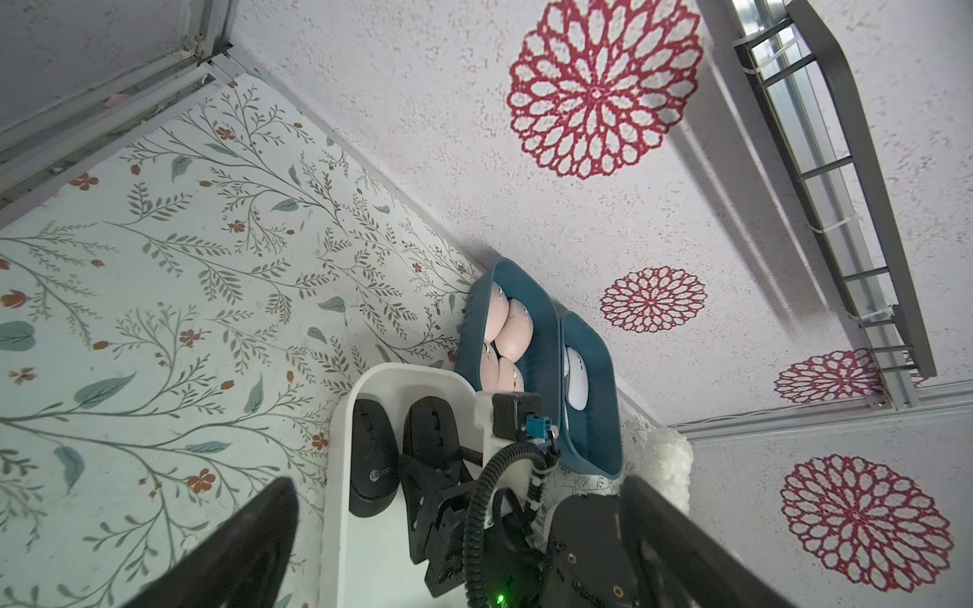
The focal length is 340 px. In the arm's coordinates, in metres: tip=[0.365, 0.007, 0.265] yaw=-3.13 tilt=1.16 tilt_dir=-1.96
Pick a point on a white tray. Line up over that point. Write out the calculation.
White tray: at (370, 573)
Spot straight below the gripper: (244, 509)
Error right in the image ~ 0.113 m
Error up in the image ~ -0.046 m
Image right, in the arm's axes = (cos(yaw), sin(yaw)) = (cos(-3.13), sin(-3.13)) = (-1.000, -0.012)
Image up, in the arm's axes = (-sin(yaw), cos(yaw)) = (0.012, -1.000)
Move = error right * image right + error up * image up = 0.113 * (-1.000, -0.012) + (-0.046) * (0.012, -1.000) = (-0.114, 0.045) m
Goal = tip + move = (0.365, 0.007) + (-0.114, 0.045) = (0.251, 0.052) m
Distance to move = sqrt((-0.114)**2 + 0.045**2) = 0.123 m
Lined up to begin with (within 0.02 m)? 0.123 >= 0.02, so no
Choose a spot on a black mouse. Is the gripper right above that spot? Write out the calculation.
Black mouse: at (373, 435)
Spot straight below the gripper: (244, 509)
Error right in the image ~ 0.087 m
Error up in the image ~ 0.057 m
Image right, in the arm's axes = (cos(yaw), sin(yaw)) = (cos(-3.13), sin(-3.13)) = (-1.000, -0.012)
Image up, in the arm's axes = (-sin(yaw), cos(yaw)) = (0.012, -1.000)
Move = error right * image right + error up * image up = 0.087 * (-1.000, -0.012) + 0.057 * (0.012, -1.000) = (-0.086, -0.058) m
Goal = tip + move = (0.365, 0.007) + (-0.086, -0.058) = (0.279, -0.051) m
Distance to move = sqrt((-0.086)**2 + (-0.058)**2) = 0.104 m
Lined up (within 0.02 m)? 0.104 >= 0.02, so no
